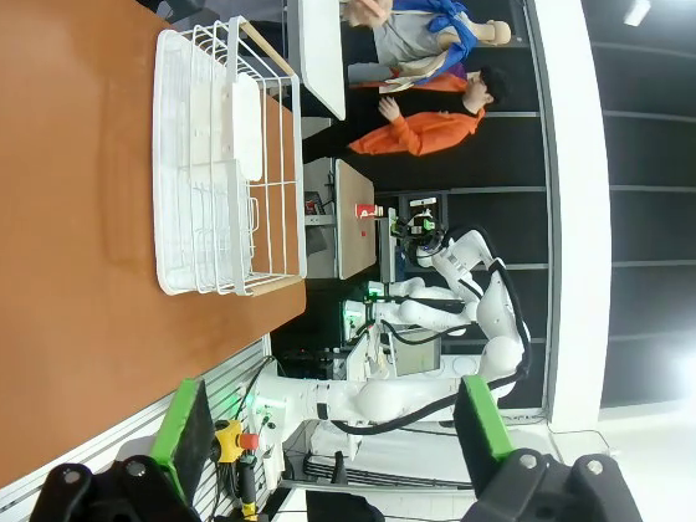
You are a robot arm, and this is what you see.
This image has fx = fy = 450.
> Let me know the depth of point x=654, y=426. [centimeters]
Around 399.4 centimeters.
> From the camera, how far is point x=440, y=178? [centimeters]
Roughly 493.4 centimeters from the viewpoint.
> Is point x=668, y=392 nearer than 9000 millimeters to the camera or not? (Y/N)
Y
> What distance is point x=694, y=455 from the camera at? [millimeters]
The depth is 3189 millimeters.
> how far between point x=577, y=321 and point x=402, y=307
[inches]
Somewhere around 129.9 inches.
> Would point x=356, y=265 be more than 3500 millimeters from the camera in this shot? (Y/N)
N
